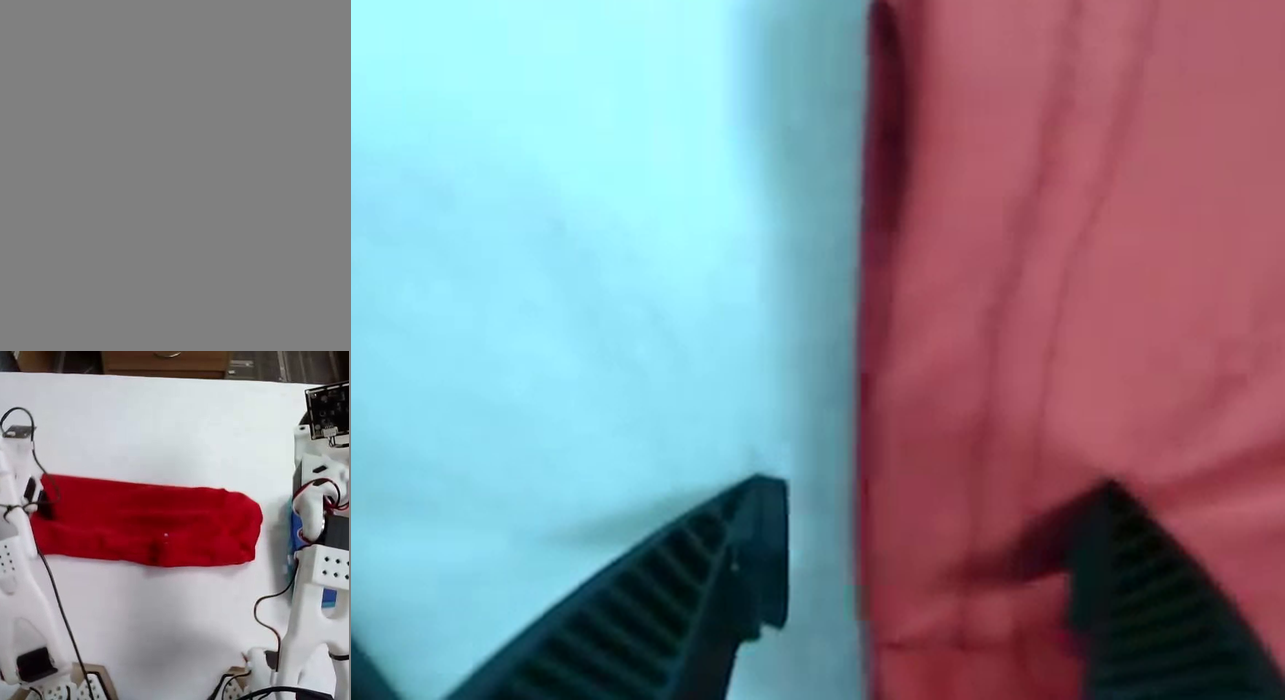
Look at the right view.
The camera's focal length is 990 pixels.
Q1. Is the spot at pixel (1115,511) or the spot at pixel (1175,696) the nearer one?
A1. The spot at pixel (1175,696)

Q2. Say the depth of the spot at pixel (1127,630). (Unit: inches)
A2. 3.8 in

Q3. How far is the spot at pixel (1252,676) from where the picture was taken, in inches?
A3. 3.6 in

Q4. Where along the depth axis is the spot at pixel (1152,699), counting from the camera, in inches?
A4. 3.5 in

